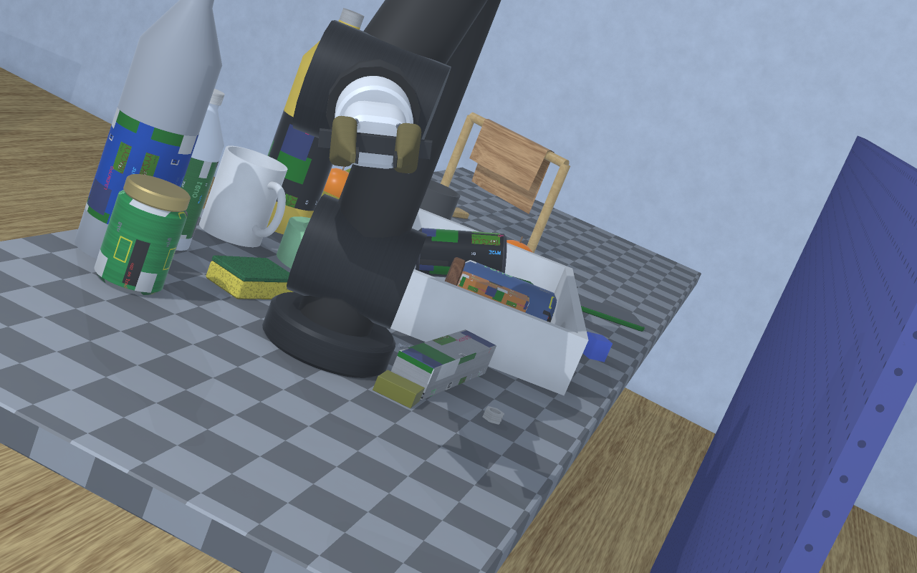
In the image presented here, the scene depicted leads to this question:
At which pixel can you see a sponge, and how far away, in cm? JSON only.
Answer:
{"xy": [248, 276], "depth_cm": 134.4}

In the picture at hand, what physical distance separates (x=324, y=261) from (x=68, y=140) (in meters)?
3.56

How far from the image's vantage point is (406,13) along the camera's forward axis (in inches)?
44.38

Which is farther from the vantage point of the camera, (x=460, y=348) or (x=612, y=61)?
(x=612, y=61)

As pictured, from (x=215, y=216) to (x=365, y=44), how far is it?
51.2 centimetres

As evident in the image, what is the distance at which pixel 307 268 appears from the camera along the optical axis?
48.47 inches

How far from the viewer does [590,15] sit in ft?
13.71

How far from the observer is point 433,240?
5.461ft

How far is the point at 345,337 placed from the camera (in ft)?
4.11

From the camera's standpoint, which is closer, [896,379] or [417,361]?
[896,379]

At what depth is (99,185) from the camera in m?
1.29

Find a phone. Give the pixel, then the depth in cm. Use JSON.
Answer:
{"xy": [610, 314], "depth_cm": 194.9}

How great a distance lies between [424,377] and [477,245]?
0.43 m

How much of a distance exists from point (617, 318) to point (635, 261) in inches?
24.25

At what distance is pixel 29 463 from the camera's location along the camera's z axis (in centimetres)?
223.4

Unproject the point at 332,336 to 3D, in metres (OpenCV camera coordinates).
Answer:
(-0.127, 0.051, 1.237)

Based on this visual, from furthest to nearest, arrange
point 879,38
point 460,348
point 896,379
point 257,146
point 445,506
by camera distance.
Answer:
1. point 257,146
2. point 879,38
3. point 460,348
4. point 445,506
5. point 896,379

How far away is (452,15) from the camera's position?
3.757 feet

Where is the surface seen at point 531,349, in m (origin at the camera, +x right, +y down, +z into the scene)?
(0.087, 0.075, 1.461)
